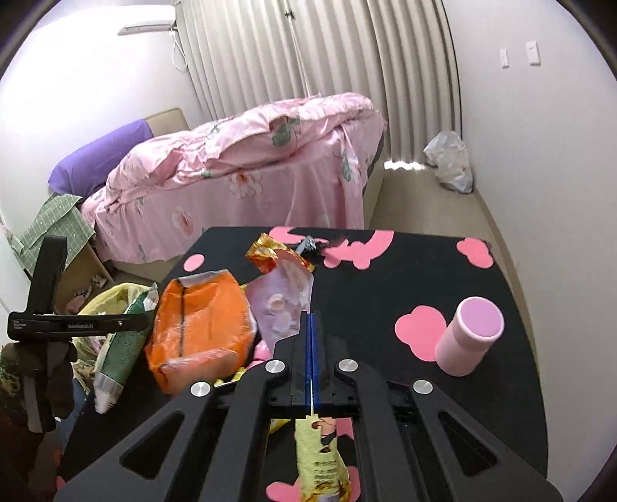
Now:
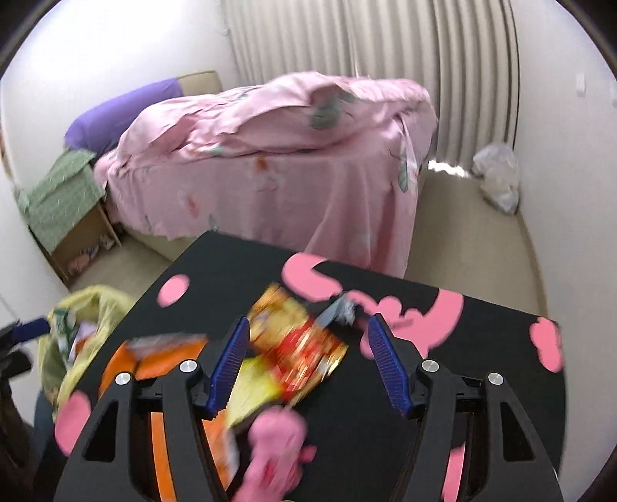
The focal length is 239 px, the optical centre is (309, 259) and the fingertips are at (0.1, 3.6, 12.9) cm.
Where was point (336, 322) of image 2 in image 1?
[306, 249]
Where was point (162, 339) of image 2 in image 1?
[199, 274]
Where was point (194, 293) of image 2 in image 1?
[210, 260]
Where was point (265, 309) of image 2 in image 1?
[260, 246]
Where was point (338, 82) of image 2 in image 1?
[287, 111]
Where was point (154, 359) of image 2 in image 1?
[195, 286]
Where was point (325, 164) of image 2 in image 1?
[287, 169]
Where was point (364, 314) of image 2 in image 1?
[323, 247]
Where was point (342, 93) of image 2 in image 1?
[290, 119]
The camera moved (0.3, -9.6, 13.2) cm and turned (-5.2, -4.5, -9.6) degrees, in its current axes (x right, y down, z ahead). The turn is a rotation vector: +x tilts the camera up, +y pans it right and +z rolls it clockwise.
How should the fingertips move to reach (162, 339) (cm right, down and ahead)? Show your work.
In image 1: (199, 274)
Lens distortion: too large to triangulate
Depth ≈ 17.1 cm
Right of the camera ≈ -12.7 cm
Down from the camera ≈ 7.0 cm
From the fingertips = (right, down, depth) - fingertips = (-12.7, 7.0, 17.1) - (0.1, 3.6, 12.9) = (-12.8, 3.4, 4.2) cm
Between the fingers? no
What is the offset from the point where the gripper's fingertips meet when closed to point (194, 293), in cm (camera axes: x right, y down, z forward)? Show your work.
In image 1: (210, 260)
Lens distortion: too large to triangulate
Depth ≈ 25.0 cm
Right of the camera ≈ -13.1 cm
Down from the camera ≈ 3.9 cm
From the fingertips = (right, down, depth) - fingertips = (-13.1, 3.9, 25.0) - (0.1, 3.6, 12.9) = (-13.2, 0.3, 12.1) cm
Between the fingers? no
